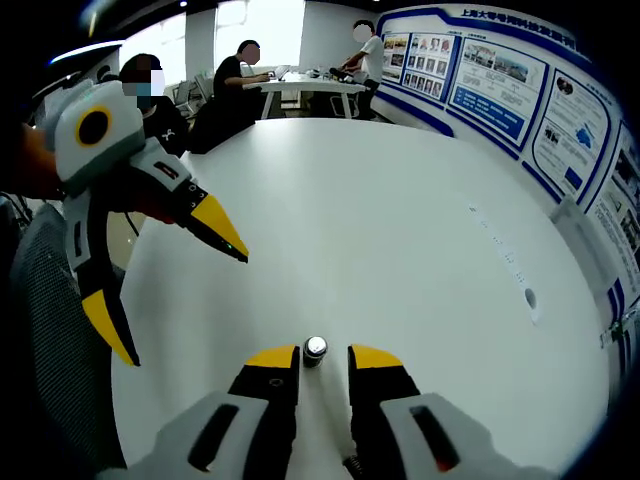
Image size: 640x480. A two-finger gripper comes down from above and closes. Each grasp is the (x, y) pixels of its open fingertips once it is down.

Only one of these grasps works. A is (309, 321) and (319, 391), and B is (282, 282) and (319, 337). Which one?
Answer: A

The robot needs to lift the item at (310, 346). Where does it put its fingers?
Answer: [[290, 348], [336, 361]]

